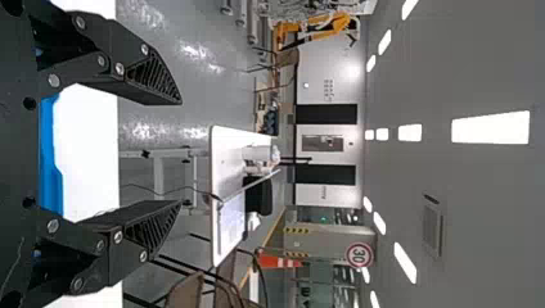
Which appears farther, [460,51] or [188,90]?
[460,51]

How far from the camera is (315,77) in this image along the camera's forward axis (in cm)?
904.9

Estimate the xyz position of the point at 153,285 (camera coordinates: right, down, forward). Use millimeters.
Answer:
(-829, 925, 1918)

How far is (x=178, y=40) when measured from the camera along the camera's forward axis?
222.4 cm

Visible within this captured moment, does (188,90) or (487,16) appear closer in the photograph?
(188,90)

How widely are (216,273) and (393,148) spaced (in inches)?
208.04

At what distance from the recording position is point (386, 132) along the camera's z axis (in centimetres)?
675.6

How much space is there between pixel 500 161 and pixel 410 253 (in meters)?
2.902

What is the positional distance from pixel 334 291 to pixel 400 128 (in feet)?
21.182

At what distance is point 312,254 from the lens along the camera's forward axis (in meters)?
7.766

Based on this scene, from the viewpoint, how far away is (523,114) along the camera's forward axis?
7.346 ft

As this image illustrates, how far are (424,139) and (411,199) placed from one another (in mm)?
1153

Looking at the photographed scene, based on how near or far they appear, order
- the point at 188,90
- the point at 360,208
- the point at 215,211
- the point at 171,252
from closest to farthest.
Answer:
the point at 215,211 < the point at 171,252 < the point at 188,90 < the point at 360,208

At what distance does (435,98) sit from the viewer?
4.020 m

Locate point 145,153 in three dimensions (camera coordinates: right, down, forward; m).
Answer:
(-0.587, 0.002, 1.282)

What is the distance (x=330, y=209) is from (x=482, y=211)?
6.332m

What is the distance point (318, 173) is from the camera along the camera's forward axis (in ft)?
29.832

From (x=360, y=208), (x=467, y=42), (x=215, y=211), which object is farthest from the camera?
(x=360, y=208)

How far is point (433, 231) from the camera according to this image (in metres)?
3.906

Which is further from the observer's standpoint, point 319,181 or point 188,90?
point 319,181

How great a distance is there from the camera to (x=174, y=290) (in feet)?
4.356

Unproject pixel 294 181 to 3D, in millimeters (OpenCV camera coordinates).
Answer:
(731, 948, 9216)

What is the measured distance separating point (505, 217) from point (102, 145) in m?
3.139
